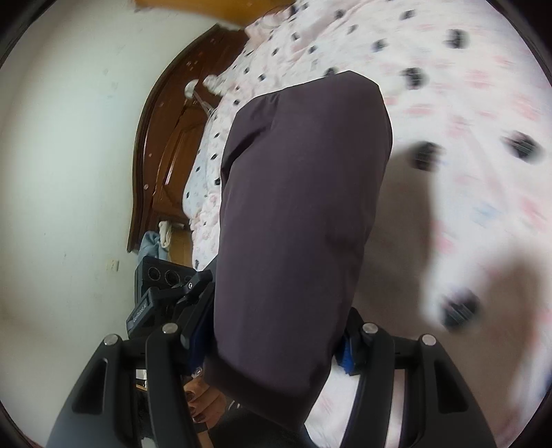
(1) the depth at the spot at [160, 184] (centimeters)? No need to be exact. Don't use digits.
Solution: One hundred sixteen centimetres
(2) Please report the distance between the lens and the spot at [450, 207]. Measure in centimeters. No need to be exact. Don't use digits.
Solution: Ten centimetres
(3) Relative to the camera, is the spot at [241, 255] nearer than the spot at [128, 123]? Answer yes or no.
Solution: Yes
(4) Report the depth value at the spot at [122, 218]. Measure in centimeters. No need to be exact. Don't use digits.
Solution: One hundred nineteen centimetres
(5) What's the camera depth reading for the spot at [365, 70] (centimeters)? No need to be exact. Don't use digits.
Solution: Twenty-one centimetres
